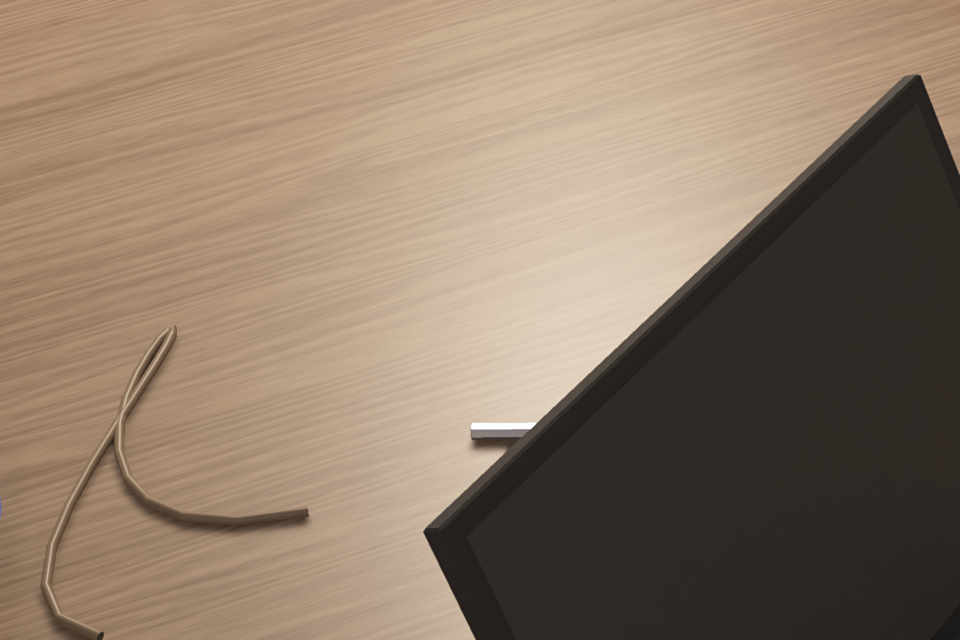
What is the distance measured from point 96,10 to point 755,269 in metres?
0.629

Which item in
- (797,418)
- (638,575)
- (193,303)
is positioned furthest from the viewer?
(193,303)

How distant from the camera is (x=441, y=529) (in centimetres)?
93.8

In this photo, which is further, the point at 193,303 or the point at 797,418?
the point at 193,303

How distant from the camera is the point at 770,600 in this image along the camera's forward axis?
3.458ft

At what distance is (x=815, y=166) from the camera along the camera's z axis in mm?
1091

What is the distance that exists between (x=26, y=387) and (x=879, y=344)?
0.420 metres

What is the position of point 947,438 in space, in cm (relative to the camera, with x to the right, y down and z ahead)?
(18.6, 4.7, 113.6)

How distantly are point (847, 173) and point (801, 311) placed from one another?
62 mm

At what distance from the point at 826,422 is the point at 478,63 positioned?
48.4 centimetres

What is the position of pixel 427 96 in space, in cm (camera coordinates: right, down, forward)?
(-2.7, -11.6, 149.1)

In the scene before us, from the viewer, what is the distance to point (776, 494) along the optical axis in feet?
3.476

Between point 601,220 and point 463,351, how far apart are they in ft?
0.390

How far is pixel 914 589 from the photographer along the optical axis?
111.6 cm

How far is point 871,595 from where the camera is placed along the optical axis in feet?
3.599

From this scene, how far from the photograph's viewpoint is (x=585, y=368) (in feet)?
4.276

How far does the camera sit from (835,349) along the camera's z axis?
42.85 inches

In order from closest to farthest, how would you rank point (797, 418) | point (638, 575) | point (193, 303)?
point (638, 575) → point (797, 418) → point (193, 303)

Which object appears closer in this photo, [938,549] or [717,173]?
[938,549]

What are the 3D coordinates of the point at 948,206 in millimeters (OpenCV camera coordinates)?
(187, -45, 1144)

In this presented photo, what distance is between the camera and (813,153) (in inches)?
56.25

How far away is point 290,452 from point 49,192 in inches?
9.87
